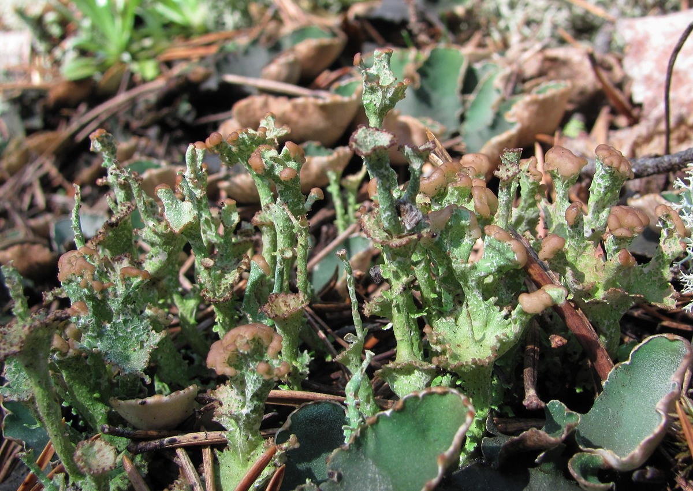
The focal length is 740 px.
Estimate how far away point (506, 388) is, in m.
0.09
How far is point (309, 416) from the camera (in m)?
0.09
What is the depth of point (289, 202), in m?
0.09
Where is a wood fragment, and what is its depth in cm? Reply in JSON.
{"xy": [568, 313], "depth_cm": 8.9}
